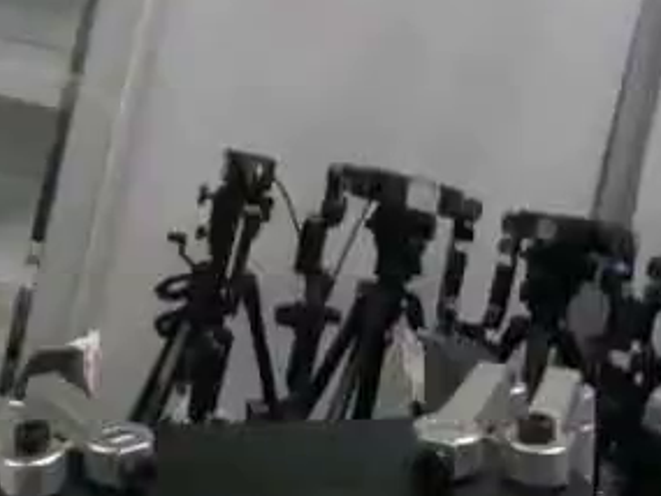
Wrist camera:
<question>Range to the spot at pixel (x=659, y=22)? Answer in meters.</question>
<answer>1.69</answer>
<question>Range to the spot at pixel (x=523, y=17)? Answer in meters.</question>
<answer>1.66</answer>
<question>Range to the spot at pixel (x=407, y=19)? Answer in meters.</question>
<answer>1.61</answer>
<question>Range to the spot at pixel (x=597, y=12)? Answer in meters.</question>
<answer>1.68</answer>
<question>Range to the spot at pixel (x=103, y=142)? Answer in meters.</question>
<answer>1.40</answer>
<question>Range to the spot at pixel (x=35, y=156)? Answer in meters.</question>
<answer>1.29</answer>
<question>What is the depth value of the spot at pixel (x=460, y=225)? Answer in meters.</question>
<answer>1.33</answer>
